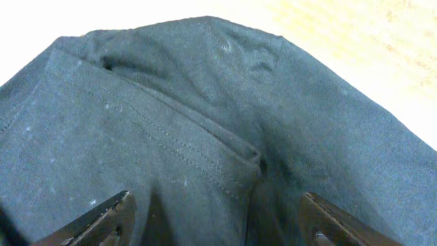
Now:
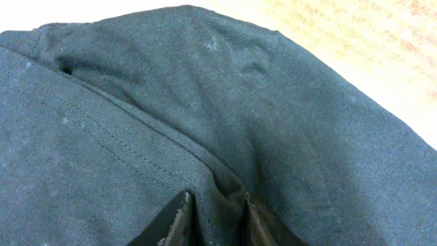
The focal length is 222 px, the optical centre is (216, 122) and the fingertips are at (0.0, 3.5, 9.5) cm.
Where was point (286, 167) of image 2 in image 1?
[287, 143]
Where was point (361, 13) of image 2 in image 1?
[350, 21]
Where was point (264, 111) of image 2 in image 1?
[269, 100]
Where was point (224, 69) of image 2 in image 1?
[237, 67]
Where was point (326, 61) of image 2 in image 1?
[322, 61]
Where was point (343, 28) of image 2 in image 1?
[336, 33]
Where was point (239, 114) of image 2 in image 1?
[249, 102]
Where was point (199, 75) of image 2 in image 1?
[217, 71]
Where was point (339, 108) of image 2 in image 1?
[333, 100]
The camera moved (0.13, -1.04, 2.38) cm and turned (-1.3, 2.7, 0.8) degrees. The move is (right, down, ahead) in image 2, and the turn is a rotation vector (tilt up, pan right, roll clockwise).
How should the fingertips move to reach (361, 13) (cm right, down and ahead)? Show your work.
In image 1: (350, 21)
Lens distortion: small
With the camera's turn undone = (350, 21) rotated by (1.3, -2.7, -0.8) degrees = (336, 16)
Shift in x = 336 - 361 = -25 px
Pixels from centre = 336 - 216 = 120 px
Depth = (focal length * move right - pixels from centre * move ahead) / shift = (222 * 0.13 - 120 * 2.38) / (-25) = (28.86 - 285.6) / (-25) = -256.74 / (-25) = 10.3 cm
Right of the camera = (x - centre x) * depth / focal length = (361 - 216) * 10.3 / 222 = 6.7 cm
Down from the camera = (y - centre y) * depth / focal length = (13 - 122) * 10.3 / 222 = -5.1 cm
From the fingertips = (right, down, depth) - fingertips = (6.7, -5.1, 10.3) - (0.0, 3.5, 9.5) = (6.7, -8.6, 0.8) cm
Between the fingers? no
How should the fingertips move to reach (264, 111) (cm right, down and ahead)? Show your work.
In image 1: (269, 100)
Lens distortion: small, but the shift is too small to rely on once the turn is undone
Depth ≈ 10.7 cm
Right of the camera = (x - centre x) * depth / focal length = (264 - 216) * 10.7 / 222 = 2.3 cm
Down from the camera = (y - centre y) * depth / focal length = (111 - 122) * 10.7 / 222 = -0.5 cm
From the fingertips = (right, down, depth) - fingertips = (2.3, -0.5, 10.7) - (0.0, 3.5, 9.5) = (2.3, -4.0, 1.2) cm
Between the fingers? no
